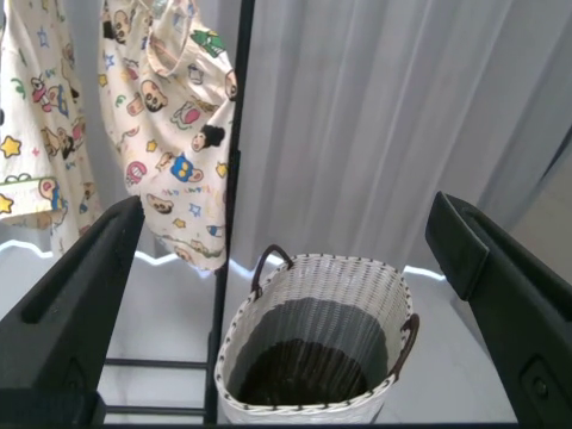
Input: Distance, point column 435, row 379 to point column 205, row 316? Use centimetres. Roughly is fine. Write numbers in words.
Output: Seventy-six centimetres
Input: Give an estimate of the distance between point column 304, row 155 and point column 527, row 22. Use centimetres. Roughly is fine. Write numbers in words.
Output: Seventy-eight centimetres
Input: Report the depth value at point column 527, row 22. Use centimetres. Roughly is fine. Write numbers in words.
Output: One hundred twenty-one centimetres
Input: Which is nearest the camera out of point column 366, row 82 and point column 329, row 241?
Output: Point column 366, row 82
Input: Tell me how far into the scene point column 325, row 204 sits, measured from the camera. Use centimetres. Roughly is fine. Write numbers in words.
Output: One hundred forty-nine centimetres
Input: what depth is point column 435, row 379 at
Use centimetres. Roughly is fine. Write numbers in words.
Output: One hundred twenty-four centimetres
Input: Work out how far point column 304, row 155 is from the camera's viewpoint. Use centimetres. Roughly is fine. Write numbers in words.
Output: One hundred thirty-five centimetres
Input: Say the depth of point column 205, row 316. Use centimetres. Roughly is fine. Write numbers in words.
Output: One hundred twenty-seven centimetres
